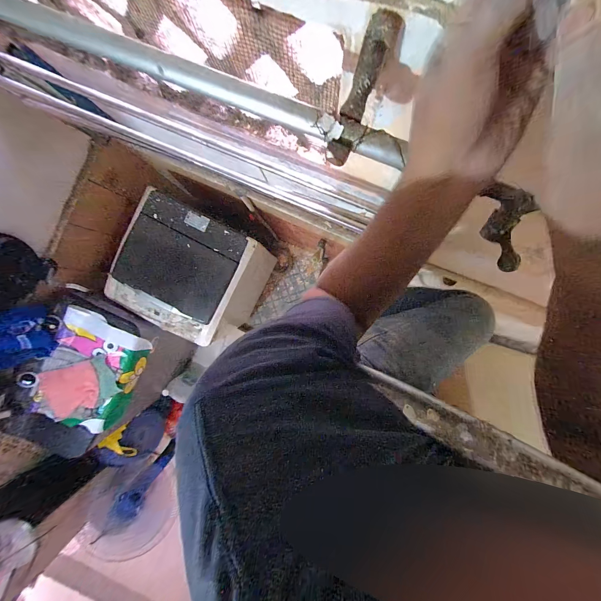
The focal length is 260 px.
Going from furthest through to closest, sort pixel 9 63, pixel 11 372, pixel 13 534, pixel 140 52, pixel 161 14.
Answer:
pixel 13 534 > pixel 11 372 > pixel 9 63 > pixel 161 14 > pixel 140 52

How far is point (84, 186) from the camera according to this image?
3.633 ft

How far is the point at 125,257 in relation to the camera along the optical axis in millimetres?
1174

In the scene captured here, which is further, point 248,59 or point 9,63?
point 9,63

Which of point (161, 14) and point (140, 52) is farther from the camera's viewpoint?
point (161, 14)

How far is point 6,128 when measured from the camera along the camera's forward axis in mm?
826

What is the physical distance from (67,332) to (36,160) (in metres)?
0.737

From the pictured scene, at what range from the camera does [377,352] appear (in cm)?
53.7

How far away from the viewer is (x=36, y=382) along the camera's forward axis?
3.904 feet

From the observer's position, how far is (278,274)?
6.836 feet

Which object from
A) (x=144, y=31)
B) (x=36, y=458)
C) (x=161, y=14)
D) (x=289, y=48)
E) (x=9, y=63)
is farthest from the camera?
(x=36, y=458)

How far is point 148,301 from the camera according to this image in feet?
4.098

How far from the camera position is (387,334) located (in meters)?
0.561

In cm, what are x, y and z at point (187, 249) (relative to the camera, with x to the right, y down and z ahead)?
(-52.1, -23.7, 118.8)

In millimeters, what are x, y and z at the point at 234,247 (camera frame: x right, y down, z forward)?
(-306, -246, 1195)

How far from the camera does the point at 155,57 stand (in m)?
0.271

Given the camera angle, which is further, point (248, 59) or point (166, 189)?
point (166, 189)

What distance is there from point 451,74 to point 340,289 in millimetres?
209

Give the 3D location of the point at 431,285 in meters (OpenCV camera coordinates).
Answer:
(0.592, -0.070, 1.167)

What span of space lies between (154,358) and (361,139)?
1488mm

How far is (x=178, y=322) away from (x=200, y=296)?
0.166m

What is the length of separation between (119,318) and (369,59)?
4.531ft

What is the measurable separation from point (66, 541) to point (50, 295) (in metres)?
1.651
